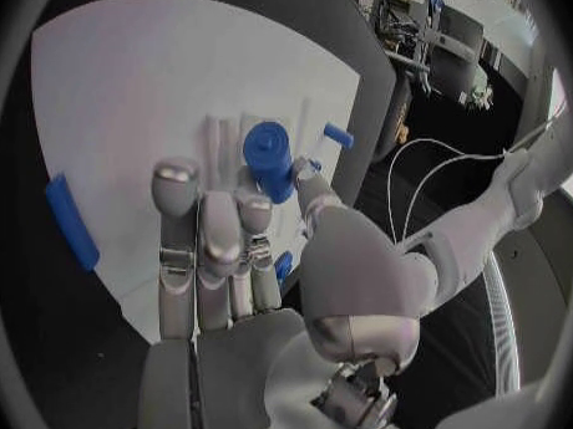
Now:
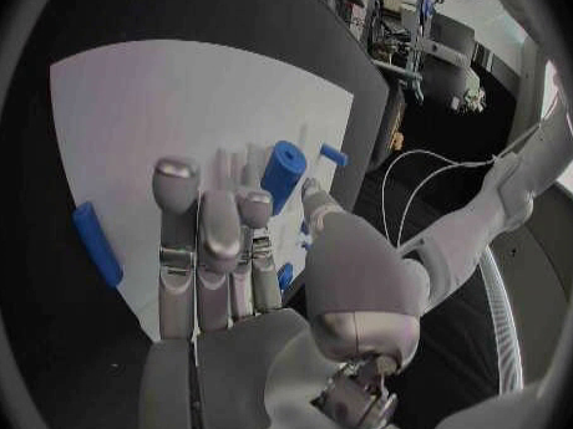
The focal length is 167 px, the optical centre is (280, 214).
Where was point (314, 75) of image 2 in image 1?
[319, 46]
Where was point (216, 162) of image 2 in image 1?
[206, 133]
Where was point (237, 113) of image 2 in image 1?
[231, 79]
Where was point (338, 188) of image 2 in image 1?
[342, 172]
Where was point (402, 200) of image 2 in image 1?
[405, 193]
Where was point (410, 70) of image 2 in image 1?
[417, 61]
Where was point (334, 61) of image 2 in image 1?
[341, 36]
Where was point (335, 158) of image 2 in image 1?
[340, 139]
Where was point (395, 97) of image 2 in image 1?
[402, 86]
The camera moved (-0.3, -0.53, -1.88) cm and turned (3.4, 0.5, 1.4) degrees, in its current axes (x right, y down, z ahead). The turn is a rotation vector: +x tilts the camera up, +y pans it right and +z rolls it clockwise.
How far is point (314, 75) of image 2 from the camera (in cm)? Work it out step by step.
In image 1: (319, 46)
Lens distortion: too large to triangulate
Depth by eye ≈ 17.7 cm
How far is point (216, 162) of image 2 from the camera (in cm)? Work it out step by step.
In image 1: (206, 133)
Lens distortion: too large to triangulate
Depth by eye ≈ 13.3 cm
